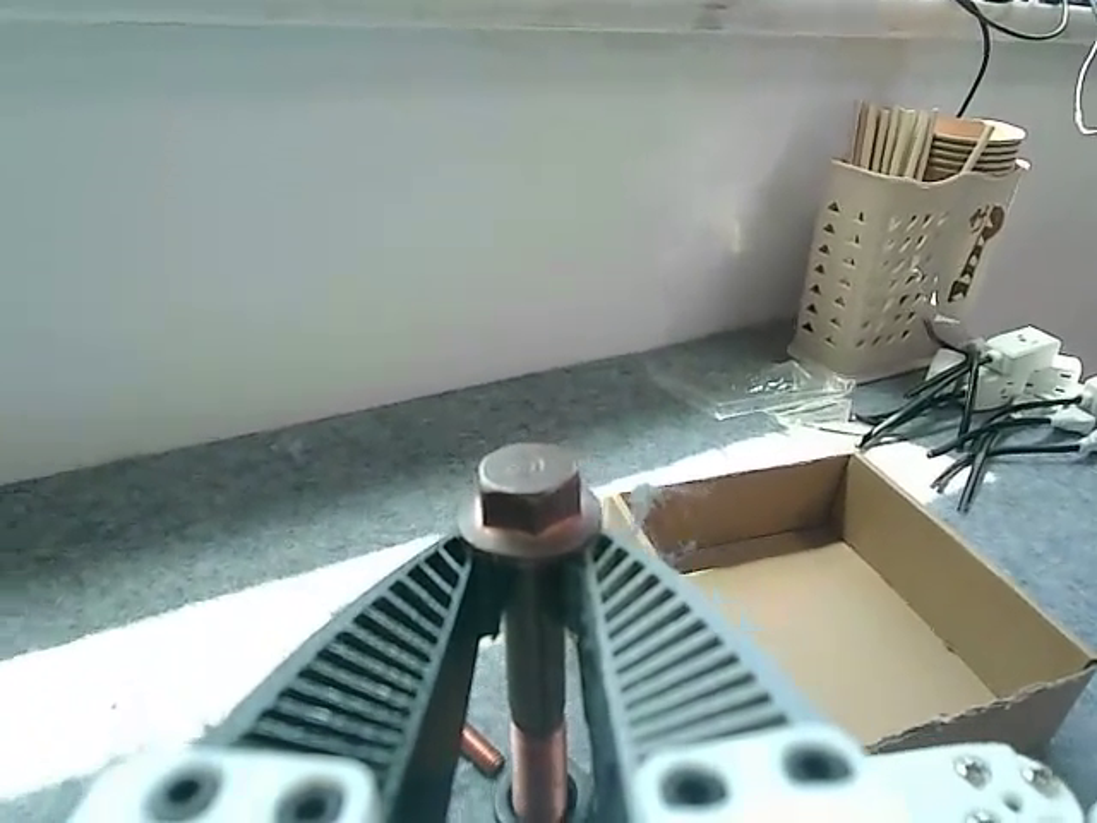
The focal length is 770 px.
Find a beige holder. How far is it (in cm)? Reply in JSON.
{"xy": [900, 244], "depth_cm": 56.2}
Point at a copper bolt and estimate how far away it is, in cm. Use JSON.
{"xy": [477, 750], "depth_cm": 30.0}
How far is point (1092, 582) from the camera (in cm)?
41.6
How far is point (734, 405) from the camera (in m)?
0.556
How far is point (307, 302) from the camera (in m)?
0.472
